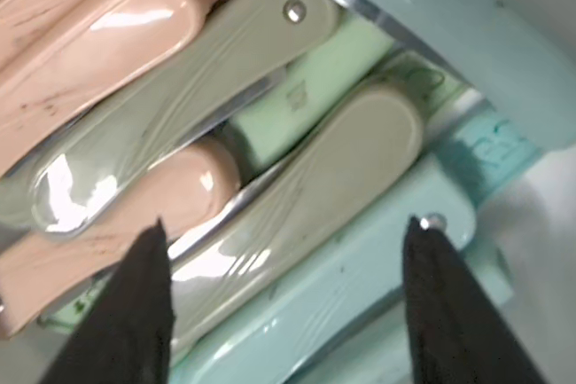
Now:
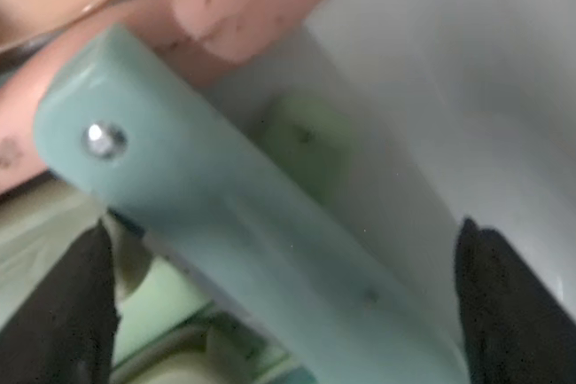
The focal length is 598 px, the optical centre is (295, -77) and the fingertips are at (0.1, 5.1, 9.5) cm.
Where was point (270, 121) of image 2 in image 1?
out of view
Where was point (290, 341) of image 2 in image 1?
[446, 46]
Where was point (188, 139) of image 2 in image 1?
out of view
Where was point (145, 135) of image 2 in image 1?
out of view
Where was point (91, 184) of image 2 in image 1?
out of view
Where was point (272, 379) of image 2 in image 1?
[442, 120]
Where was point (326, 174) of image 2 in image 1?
out of view
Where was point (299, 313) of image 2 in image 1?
[448, 21]
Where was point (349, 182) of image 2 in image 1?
out of view
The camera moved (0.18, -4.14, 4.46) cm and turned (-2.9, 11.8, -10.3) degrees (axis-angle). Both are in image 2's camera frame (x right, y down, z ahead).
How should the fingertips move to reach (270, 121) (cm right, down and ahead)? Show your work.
In image 1: out of view, so can't triangulate
Depth ≈ 10.9 cm
Right of the camera ≈ -0.5 cm
Down from the camera ≈ 3.4 cm
Offset = (right, down, depth) - fingertips = (-0.5, 3.4, 10.9) - (0.1, 5.1, 9.5) = (-0.6, -1.7, 1.4) cm
If I closed now, would that point be between the fingertips? no
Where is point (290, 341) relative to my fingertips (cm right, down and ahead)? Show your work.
In image 1: (446, 46)
Lens distortion: small
With the camera's turn undone = (446, 46) rotated by (2.9, -11.8, 10.3) degrees = (299, 25)
Parallax in y = 25 - 341 = -316 px
Pixels from centre = 25 - (-77) = 102 px
Depth = (focal length · move down - pixels from centre · move ahead) / parallax = (598 · (-4.14) - 102 · 4.46) / (-316) = (-2475.72 - 454.92) / (-316) = -2930.64 / (-316) = 9.3 cm
Right of the camera ≈ -0.1 cm
Down from the camera ≈ 6.1 cm
Offset = (right, down, depth) - fingertips = (-0.1, 6.1, 9.3) - (0.1, 5.1, 9.5) = (-0.2, 1.0, -0.2) cm
If I closed now, would that point be between the fingertips? yes
